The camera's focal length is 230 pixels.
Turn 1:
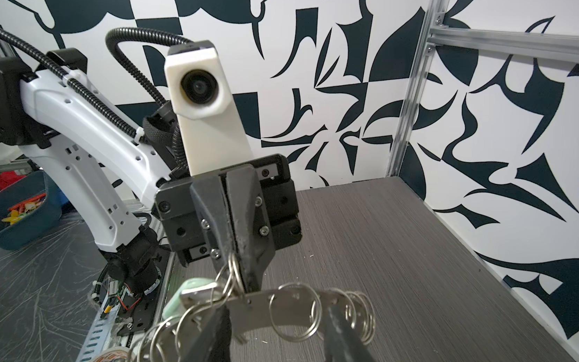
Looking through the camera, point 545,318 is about 48 centimetres away.
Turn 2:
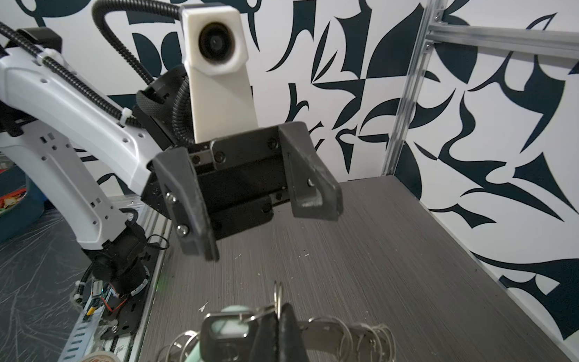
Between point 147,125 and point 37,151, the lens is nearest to point 147,125.
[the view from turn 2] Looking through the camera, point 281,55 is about 61 centimetres away.
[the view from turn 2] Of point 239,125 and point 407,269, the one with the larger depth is point 407,269.
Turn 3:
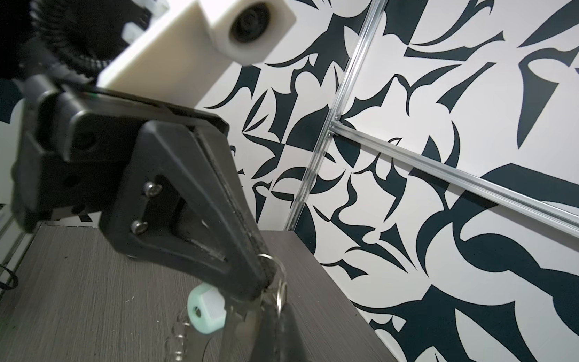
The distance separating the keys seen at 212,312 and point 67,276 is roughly 49 centimetres.
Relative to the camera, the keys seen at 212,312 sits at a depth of 11 centimetres.
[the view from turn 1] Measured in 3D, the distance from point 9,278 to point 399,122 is 113 centimetres.
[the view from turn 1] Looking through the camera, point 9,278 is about 51 centimetres away.
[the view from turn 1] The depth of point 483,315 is 46 centimetres.
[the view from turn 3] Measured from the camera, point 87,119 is 8 centimetres away.
